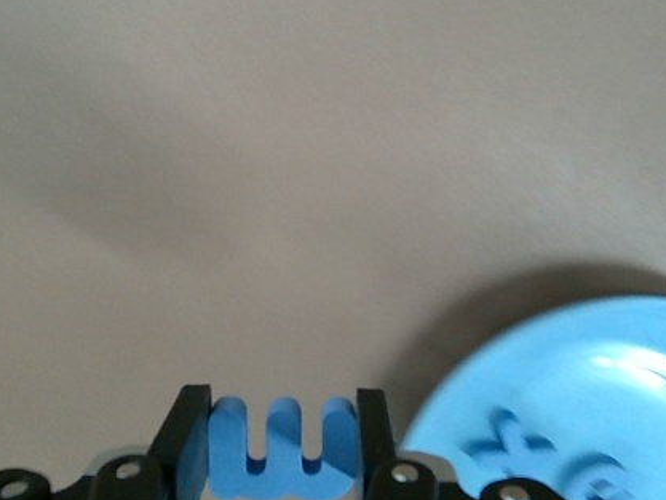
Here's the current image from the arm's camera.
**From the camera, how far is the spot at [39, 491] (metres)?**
0.111 metres

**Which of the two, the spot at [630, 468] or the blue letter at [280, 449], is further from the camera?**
the spot at [630, 468]

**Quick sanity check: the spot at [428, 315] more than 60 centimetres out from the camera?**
no

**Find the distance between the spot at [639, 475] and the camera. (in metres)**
0.301 metres

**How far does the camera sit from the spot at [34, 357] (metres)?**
0.275 metres

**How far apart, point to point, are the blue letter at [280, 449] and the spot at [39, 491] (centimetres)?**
5.9 centimetres

